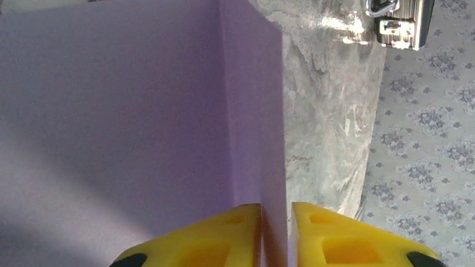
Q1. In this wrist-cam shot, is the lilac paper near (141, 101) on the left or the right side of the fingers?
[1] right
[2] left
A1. 2

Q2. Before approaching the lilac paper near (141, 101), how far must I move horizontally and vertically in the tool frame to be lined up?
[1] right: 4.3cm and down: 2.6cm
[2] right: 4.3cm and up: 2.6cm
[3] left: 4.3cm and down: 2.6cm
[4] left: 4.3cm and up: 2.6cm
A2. 4

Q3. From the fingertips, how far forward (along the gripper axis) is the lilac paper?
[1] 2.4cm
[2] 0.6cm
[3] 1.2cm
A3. 1

